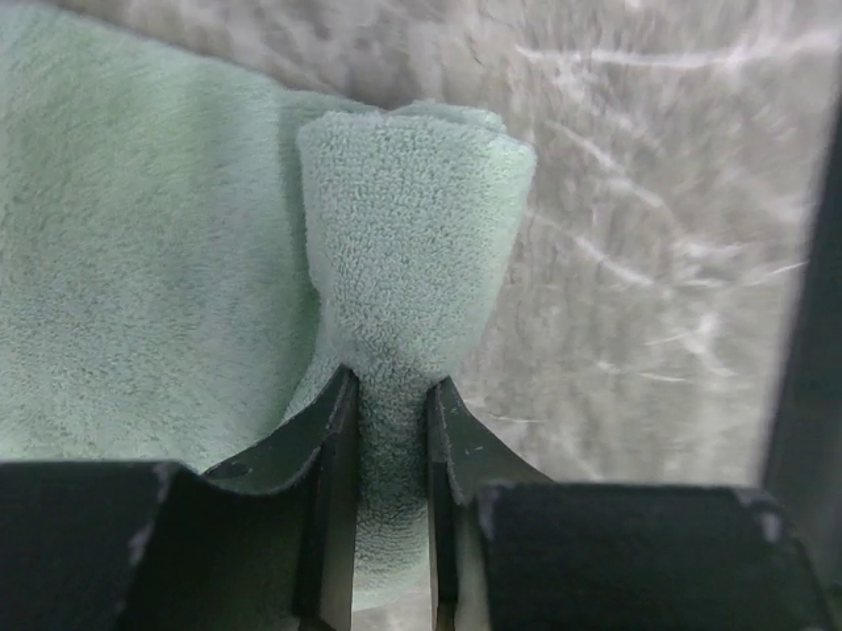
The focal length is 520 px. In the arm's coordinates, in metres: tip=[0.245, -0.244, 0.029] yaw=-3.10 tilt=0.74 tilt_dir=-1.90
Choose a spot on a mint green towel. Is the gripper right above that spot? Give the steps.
Mint green towel: pixel (220, 235)
Where the gripper would land: (379, 358)
Gap right in the picture ≈ -0.046 m
Gap up in the picture ≈ 0.040 m
Picture right, in the arm's axes = (cos(yaw), sin(yaw)) = (cos(-3.10), sin(-3.10)) = (-0.999, -0.042)
Picture up, in the arm's axes = (-sin(yaw), cos(yaw)) = (0.042, -0.999)
Move = gap right × picture right + gap up × picture up = -0.046 × (-0.999, -0.042) + 0.040 × (0.042, -0.999) = (0.048, -0.038) m
Target = tip + move = (0.245, -0.244) + (0.048, -0.038) = (0.293, -0.282) m
Distance to move = √(0.048² + (-0.038)²) = 0.061 m
Lined up (within 0.02 m)? 0.061 ≥ 0.02, so no
